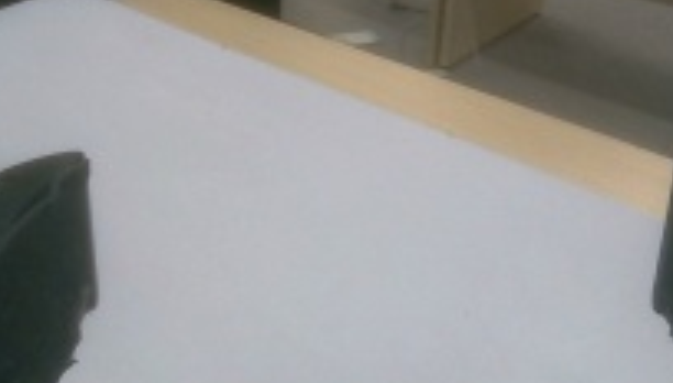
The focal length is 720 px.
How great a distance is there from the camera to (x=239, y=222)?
371 millimetres

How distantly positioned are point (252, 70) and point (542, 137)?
0.672ft

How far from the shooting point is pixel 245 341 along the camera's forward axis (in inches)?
12.11

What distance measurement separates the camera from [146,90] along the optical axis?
0.478 m

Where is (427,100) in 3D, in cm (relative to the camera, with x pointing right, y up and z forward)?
(6.5, 6.6, 51.6)

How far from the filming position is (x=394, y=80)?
1.773 ft

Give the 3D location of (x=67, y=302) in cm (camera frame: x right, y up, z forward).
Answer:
(-3.3, -1.3, 8.7)

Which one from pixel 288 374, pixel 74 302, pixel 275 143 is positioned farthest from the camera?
pixel 275 143

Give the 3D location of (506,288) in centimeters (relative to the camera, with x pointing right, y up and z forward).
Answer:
(7.8, -4.4, 33.7)

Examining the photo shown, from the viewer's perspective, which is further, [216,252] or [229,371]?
[216,252]

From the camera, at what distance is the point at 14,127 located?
1.430 feet

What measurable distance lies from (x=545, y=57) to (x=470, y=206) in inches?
70.25

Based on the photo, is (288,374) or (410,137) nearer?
(288,374)

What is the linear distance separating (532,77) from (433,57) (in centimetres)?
27.2

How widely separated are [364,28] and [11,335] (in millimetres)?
2152

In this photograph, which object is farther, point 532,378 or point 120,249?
point 120,249

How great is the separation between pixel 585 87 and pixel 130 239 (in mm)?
1755

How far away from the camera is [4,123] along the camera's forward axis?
0.438 metres

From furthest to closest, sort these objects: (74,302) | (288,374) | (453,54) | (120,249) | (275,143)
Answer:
1. (453,54)
2. (275,143)
3. (120,249)
4. (288,374)
5. (74,302)

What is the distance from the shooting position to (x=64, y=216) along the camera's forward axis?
0.085m

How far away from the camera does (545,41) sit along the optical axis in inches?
83.72

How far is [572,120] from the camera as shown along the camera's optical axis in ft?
5.776

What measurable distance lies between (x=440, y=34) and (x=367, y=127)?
1.514 m
